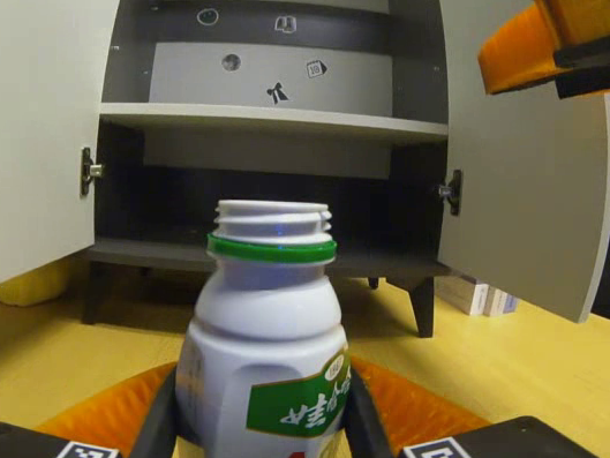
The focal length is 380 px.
The camera depth at point <284, 130> is 21.2 inches.
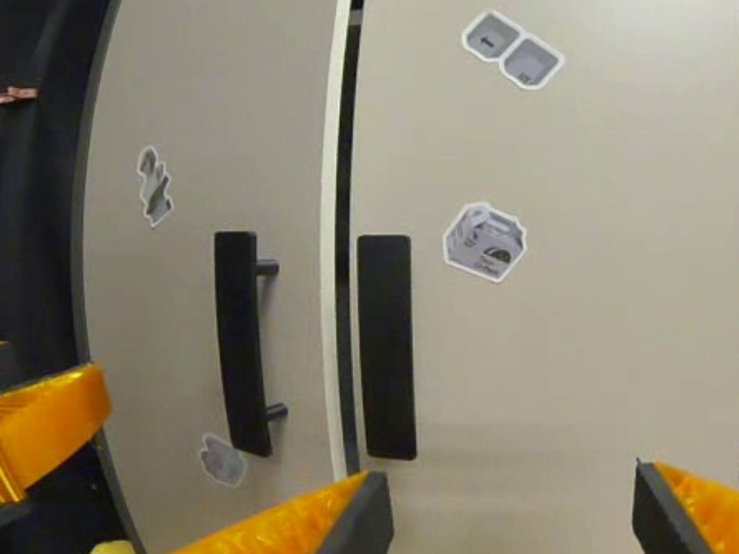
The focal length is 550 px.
The camera depth at point <521, 232> is 10.6 inches.
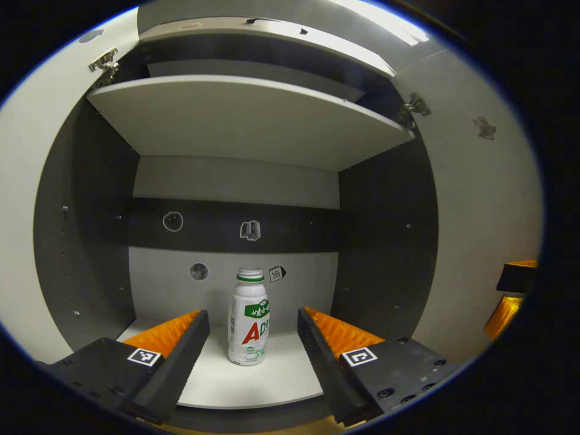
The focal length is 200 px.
The camera depth at point <163, 120> is 8.2 inches.
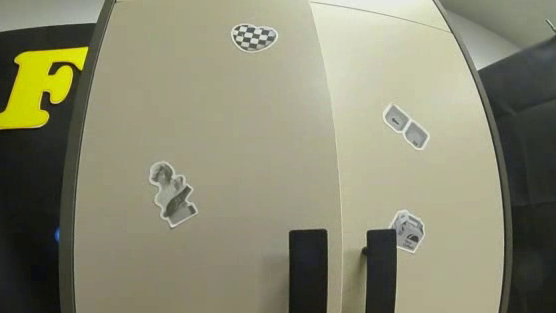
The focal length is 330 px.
The camera depth at point <223, 177> is 10.3 inches.
